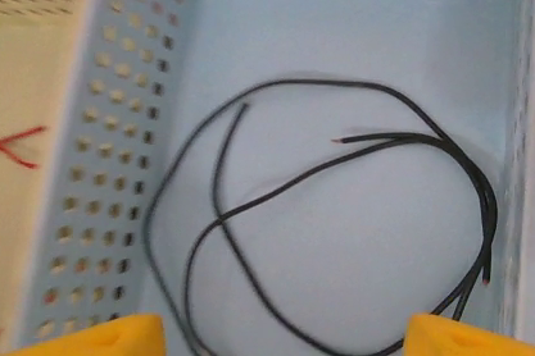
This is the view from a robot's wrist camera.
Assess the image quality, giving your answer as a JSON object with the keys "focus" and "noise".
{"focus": "slightly soft", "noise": "some visible grain"}
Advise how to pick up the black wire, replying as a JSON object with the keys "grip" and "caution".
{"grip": "pinch a section of the wire gently between the fingers", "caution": "lift slowly so the loops do not tangle or snag"}
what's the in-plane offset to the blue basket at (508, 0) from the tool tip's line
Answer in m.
right 0.115m, then up 0.029m
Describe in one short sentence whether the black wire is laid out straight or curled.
The black wire is loosely curled into loops.
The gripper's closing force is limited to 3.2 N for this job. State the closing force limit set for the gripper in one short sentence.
The gripper's closing force is limited to 3.2 N.
